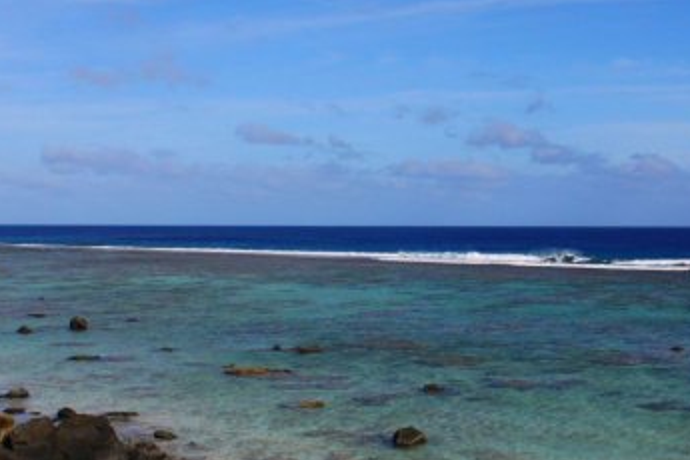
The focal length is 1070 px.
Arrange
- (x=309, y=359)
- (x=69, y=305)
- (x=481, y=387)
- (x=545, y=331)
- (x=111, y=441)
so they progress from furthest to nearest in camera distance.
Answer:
(x=69, y=305) > (x=545, y=331) > (x=309, y=359) > (x=481, y=387) > (x=111, y=441)

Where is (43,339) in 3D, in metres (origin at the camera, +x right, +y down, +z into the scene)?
(-13.60, 4.93, 48.77)

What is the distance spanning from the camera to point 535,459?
25.7 m

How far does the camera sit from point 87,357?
42625mm

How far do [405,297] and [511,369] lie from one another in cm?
3396

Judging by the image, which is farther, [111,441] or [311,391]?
[311,391]

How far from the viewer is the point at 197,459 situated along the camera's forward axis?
26.0m

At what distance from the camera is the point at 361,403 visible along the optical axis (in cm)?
3299

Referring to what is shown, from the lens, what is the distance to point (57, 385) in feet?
120

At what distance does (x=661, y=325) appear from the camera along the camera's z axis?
5460 cm

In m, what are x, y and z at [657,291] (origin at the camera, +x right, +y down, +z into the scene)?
(22.94, 4.51, 77.95)

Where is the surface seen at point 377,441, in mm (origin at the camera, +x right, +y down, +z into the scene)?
(837, 5469, 27726)

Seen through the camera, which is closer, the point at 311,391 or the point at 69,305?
the point at 311,391

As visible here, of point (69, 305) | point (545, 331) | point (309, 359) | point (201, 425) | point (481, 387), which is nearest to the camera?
point (201, 425)

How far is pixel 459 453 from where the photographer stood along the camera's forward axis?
26.4m

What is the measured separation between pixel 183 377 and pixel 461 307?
98.7ft

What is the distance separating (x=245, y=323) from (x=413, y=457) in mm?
31015

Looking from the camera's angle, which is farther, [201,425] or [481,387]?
[481,387]

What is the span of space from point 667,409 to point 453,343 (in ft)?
54.5

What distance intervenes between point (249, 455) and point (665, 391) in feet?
50.4

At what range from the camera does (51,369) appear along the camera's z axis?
40.1m

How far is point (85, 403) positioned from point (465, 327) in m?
25.0

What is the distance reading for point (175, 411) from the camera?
3203 centimetres
